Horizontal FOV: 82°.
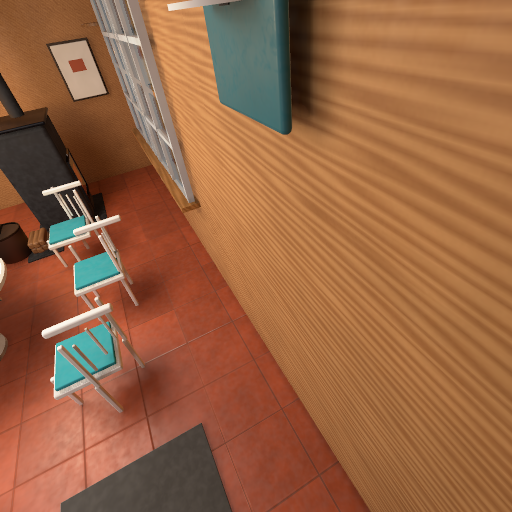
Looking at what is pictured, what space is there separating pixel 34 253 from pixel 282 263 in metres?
3.88

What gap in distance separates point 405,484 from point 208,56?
6.242 ft

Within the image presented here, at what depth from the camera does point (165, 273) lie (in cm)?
337.5

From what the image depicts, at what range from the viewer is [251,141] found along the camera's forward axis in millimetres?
1196

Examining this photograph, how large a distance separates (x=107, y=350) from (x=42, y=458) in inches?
34.46

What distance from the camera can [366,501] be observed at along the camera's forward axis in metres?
1.67

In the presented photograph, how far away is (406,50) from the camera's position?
1.624 ft

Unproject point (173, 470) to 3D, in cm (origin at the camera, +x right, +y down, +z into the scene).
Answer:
(-53.6, 139.3, 191.1)

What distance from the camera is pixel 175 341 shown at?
8.763 feet

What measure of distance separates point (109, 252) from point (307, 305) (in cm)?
197.9

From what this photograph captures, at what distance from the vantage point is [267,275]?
1710mm

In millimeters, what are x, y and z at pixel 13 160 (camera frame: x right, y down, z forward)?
(-2919, -1149, 3543)

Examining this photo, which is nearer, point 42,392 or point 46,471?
point 46,471

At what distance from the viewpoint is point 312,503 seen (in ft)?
5.66

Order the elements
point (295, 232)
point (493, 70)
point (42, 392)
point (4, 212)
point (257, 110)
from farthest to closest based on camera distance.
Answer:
1. point (4, 212)
2. point (42, 392)
3. point (295, 232)
4. point (257, 110)
5. point (493, 70)

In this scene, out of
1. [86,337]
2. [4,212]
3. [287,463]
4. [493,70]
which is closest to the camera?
[493,70]

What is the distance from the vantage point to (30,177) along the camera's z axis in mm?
3715

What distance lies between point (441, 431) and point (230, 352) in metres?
1.90

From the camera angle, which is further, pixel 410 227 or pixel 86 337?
pixel 86 337

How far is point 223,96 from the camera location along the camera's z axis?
1018mm

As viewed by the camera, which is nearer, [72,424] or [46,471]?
[46,471]

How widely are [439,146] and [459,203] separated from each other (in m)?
0.10

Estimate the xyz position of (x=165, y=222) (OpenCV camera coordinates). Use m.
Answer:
(-1.286, -0.476, 4.184)
